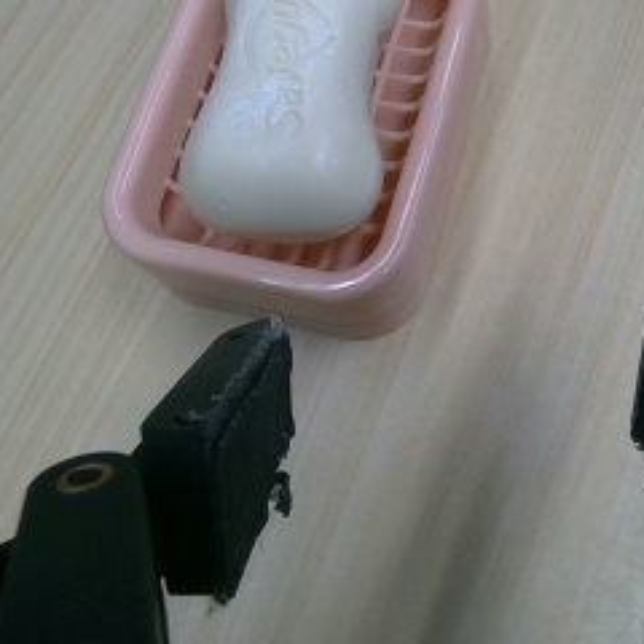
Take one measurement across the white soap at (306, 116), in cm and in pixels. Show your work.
True size ~ 4.1 cm
Edge pixels: (203, 106), (372, 124)
Size in the image = sqrt((372 - 203)**2 + (124 - 106)**2) = 170 px
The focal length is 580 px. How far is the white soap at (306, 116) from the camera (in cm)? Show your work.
Distance from the camera = focal length * true size / size in the image = 580 * 4.1 / 170 = 14.0 cm
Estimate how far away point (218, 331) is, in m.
0.174
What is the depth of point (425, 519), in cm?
15.5
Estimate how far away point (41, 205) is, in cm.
19.2
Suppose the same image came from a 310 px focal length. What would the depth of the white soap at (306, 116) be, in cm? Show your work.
Distance from the camera = focal length * true size / size in the image = 310 * 4.1 / 170 = 7.5 cm
